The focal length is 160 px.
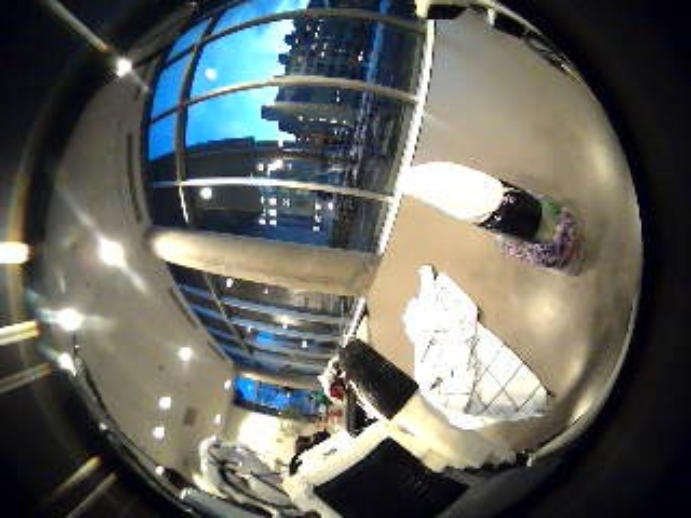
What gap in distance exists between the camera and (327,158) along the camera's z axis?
81.80 inches

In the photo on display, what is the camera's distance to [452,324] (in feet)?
1.00

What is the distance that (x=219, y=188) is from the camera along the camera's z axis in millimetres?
2054

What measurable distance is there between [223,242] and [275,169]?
1.26 metres

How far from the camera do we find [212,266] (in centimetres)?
179.2

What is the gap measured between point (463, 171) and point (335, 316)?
3.83 m

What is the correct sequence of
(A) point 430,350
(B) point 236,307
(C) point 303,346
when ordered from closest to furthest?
(A) point 430,350, (B) point 236,307, (C) point 303,346

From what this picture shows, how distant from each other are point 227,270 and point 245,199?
1133mm

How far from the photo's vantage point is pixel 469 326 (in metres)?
0.26

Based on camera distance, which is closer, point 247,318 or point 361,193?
point 361,193

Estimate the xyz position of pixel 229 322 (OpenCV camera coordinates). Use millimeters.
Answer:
(-2930, 1720, 3437)

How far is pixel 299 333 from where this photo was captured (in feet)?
12.76

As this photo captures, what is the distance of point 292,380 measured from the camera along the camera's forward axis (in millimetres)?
4719

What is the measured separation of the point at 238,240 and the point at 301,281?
96.4 cm

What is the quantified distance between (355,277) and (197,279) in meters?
3.68

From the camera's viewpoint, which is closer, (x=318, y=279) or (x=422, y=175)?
(x=422, y=175)

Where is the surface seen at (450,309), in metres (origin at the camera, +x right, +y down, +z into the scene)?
(0.244, 0.127, 0.330)

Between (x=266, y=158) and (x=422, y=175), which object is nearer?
(x=422, y=175)

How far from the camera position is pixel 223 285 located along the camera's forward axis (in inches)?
120.87

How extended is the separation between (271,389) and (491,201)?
7347mm

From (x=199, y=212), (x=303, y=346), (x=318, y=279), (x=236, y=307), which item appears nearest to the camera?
(x=318, y=279)

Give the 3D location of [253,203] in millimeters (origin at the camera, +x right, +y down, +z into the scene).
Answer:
(-1421, -798, 2280)

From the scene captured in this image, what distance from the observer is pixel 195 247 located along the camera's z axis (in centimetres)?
169.7
